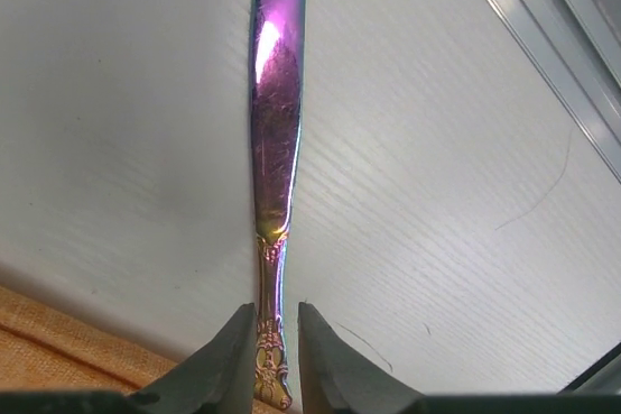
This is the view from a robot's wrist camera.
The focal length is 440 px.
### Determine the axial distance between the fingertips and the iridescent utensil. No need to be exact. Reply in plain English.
Only counting the approach direction, the iridescent utensil is forward of the fingertip plane by 7 centimetres.

